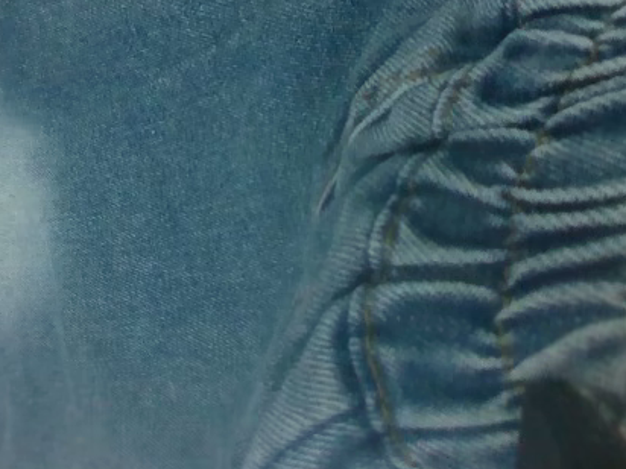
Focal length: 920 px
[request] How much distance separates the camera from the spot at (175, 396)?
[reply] 270 mm.
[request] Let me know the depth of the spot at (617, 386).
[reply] 125 mm.
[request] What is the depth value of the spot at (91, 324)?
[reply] 290 mm.
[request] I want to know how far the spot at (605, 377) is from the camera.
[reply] 128 mm.
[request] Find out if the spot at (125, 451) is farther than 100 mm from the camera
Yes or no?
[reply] Yes.
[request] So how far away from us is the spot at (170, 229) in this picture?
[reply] 271 mm.
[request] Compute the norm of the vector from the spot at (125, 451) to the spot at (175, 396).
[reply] 29 mm.
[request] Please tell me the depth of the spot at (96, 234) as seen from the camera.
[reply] 290 mm.
